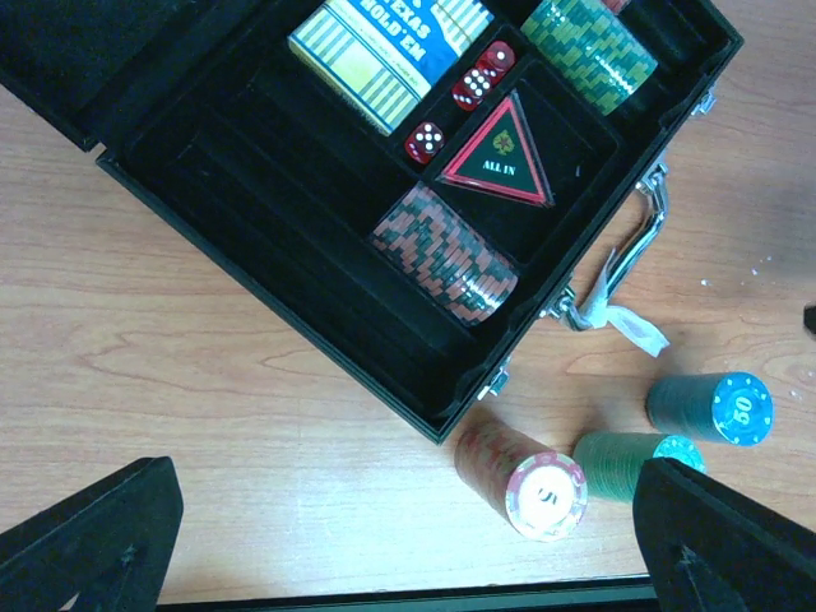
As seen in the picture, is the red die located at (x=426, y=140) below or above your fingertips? Above
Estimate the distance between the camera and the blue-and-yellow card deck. Approximately 246mm
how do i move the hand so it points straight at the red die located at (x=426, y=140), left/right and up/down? Right 10mm and up 42mm
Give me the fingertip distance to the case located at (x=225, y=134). Approximately 212mm
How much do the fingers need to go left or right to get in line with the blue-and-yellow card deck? Left 14mm
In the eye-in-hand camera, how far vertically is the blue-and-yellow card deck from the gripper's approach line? Up 84mm
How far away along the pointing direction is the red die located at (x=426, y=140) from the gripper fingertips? Approximately 201mm
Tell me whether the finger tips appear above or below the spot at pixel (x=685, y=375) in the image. Below
